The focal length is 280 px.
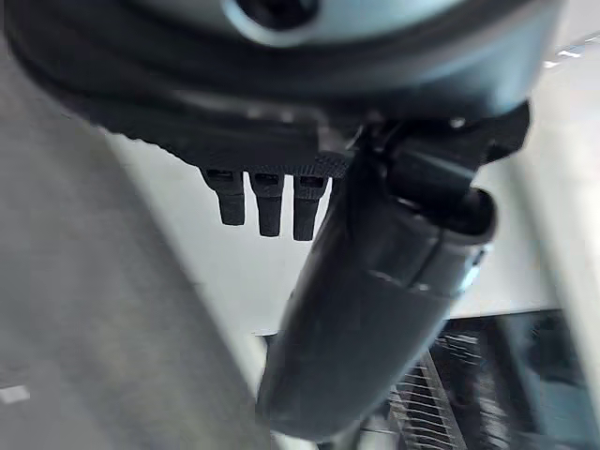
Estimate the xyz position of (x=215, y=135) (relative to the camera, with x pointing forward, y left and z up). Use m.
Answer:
(0.062, 0.022, 0.022)

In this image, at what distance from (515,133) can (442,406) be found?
717mm

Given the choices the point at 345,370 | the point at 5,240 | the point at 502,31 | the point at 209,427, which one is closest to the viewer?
the point at 502,31

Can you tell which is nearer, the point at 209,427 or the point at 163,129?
the point at 163,129

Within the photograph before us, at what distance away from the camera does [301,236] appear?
137mm

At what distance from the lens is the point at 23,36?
0.154ft

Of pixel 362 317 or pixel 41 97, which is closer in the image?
pixel 362 317

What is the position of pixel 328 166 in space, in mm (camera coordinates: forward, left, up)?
(73, -4, 18)

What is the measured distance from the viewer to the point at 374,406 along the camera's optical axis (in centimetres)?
7.3

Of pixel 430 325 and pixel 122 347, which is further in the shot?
pixel 122 347

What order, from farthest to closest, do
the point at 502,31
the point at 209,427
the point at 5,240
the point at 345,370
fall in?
the point at 209,427 > the point at 5,240 > the point at 345,370 > the point at 502,31

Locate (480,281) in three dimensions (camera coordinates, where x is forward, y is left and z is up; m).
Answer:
(0.456, -0.267, -0.073)

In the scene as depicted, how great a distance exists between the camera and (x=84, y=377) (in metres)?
0.52

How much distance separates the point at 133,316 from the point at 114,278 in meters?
0.09

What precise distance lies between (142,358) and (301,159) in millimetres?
686

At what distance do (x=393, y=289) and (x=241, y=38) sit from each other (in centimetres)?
5.3

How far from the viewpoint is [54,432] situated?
0.47 meters

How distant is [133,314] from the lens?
0.60m

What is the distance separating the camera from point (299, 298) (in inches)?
2.60

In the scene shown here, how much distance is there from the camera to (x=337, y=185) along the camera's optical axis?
0.08 metres

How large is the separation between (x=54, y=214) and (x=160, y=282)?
23.7 cm

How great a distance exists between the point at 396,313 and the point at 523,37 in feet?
0.17

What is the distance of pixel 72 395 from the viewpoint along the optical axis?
49.8 centimetres
